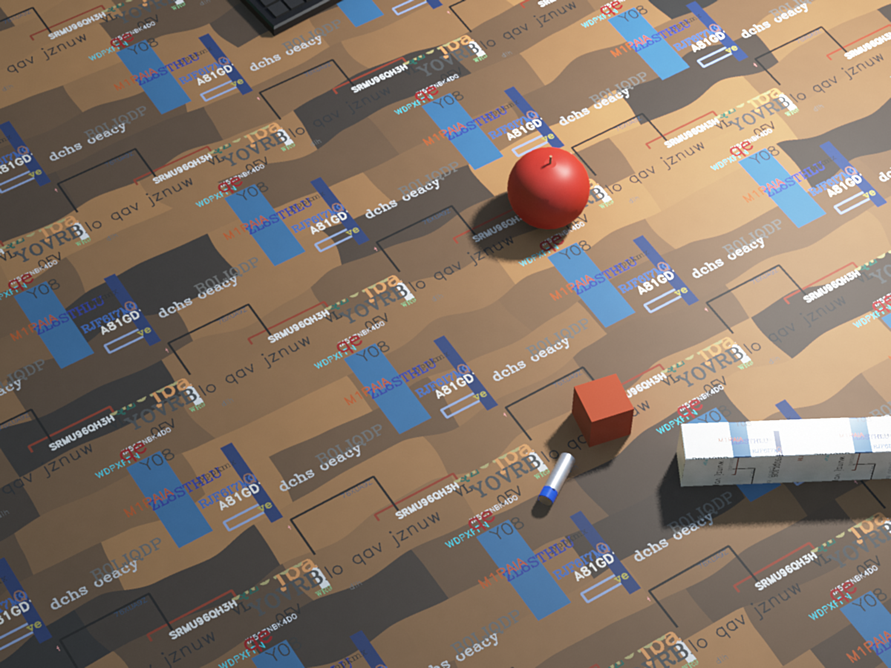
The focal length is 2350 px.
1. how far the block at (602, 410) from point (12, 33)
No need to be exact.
about 0.8m
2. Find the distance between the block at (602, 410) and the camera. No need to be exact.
about 2.1m
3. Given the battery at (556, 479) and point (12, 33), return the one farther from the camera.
point (12, 33)
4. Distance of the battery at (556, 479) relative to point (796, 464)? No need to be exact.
about 0.2m
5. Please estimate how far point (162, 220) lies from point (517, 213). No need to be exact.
about 0.3m
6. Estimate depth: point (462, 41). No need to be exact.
about 2.4m
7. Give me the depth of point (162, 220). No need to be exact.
about 2.3m
